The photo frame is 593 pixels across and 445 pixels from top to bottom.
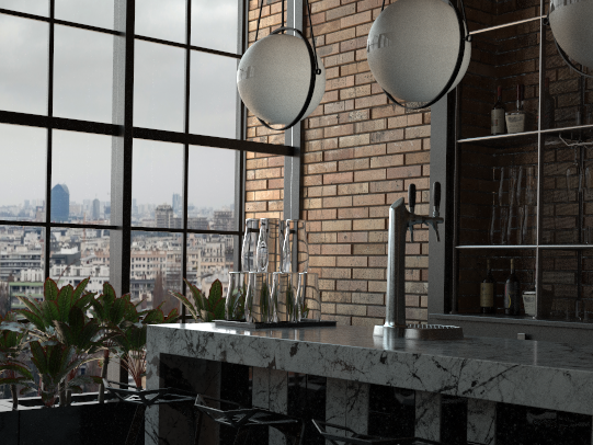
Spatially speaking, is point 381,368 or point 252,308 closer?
point 381,368

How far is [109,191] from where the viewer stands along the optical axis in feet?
17.8

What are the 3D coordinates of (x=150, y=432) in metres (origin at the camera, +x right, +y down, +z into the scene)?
(-0.56, 0.80, 3.73)

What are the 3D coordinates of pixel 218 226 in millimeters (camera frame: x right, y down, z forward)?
(-464, 25, 5877)

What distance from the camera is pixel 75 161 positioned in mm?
5322

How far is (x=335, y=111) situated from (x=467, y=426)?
11.3ft

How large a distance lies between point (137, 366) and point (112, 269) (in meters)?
0.60

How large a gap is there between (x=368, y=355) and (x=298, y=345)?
325mm

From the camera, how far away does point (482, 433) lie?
2.70 meters

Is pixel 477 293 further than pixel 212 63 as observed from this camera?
No

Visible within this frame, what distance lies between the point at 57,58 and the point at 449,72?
2.85 m

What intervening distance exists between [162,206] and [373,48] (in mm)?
2773

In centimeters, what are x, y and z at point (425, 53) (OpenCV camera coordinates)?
(40, -52, 301)

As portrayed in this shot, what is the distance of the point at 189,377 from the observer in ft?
12.4

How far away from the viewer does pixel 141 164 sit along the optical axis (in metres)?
5.57

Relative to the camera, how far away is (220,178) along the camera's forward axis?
590cm

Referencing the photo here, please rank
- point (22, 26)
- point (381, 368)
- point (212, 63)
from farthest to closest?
point (212, 63) > point (22, 26) > point (381, 368)

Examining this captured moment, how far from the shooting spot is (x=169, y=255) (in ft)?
18.6

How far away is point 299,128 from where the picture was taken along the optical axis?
20.3 ft

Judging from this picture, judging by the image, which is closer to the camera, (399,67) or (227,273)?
(399,67)

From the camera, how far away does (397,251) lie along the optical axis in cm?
321

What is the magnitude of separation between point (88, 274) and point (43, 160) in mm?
652

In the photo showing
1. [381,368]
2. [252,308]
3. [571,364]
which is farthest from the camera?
[252,308]
